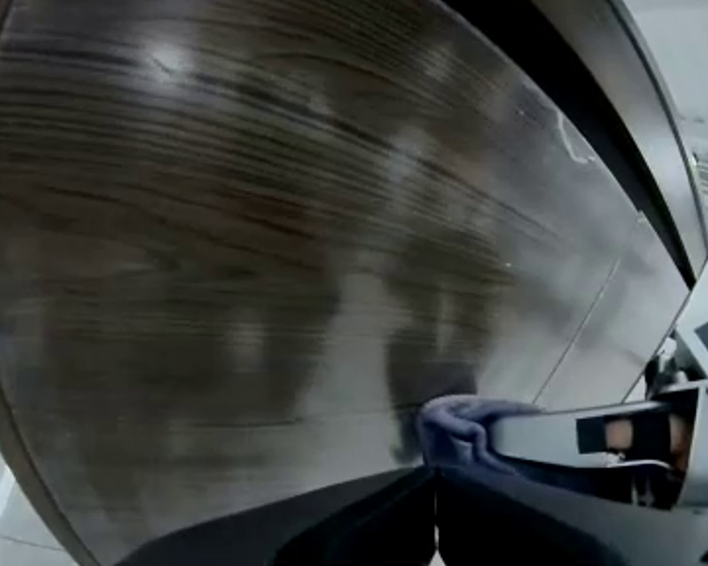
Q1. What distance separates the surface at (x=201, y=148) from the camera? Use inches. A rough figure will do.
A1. 4 in.

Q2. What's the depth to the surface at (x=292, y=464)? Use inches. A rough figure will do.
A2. 6 in.

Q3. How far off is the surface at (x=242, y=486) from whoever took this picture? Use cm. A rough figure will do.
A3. 15 cm.

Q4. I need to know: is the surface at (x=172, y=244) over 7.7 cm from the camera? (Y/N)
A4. Y.

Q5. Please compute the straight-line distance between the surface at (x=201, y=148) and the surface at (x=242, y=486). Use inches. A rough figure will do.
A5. 7 in.

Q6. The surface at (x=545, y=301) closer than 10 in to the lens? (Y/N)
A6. Y.

